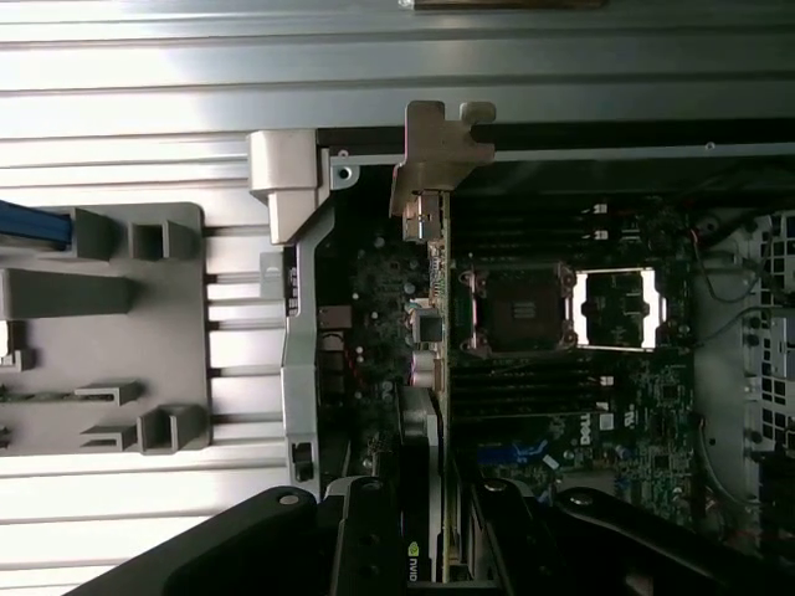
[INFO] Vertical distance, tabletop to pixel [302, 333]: 15.3 centimetres.
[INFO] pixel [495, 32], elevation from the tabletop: 0.0 centimetres.
